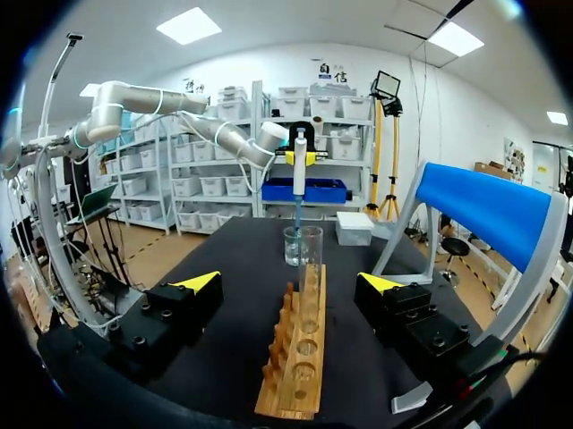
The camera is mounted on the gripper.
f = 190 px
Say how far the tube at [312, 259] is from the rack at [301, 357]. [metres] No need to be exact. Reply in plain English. The distance is about 0.10 m.
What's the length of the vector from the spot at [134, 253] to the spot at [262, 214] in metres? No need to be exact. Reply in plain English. roughly 1.72 m
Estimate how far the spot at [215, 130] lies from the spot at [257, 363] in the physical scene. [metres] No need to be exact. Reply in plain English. I'd say 0.73 m.
